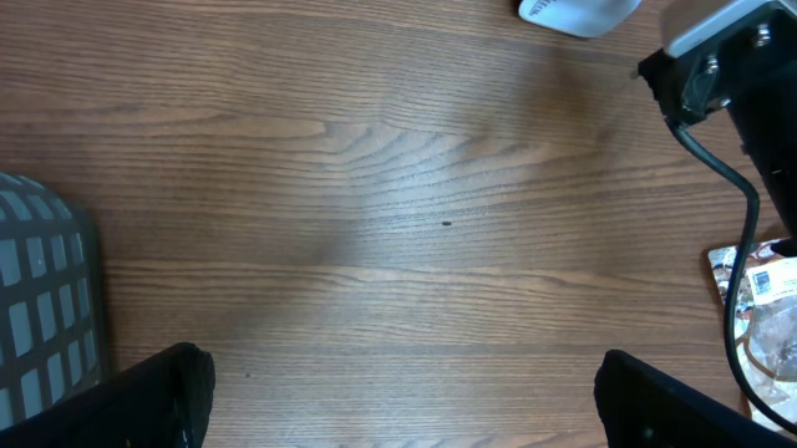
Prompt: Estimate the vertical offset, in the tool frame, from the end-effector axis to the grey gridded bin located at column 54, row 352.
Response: You'd move 9.5 centimetres down.

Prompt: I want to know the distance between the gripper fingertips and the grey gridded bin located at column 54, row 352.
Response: 24.4 centimetres in a straight line.

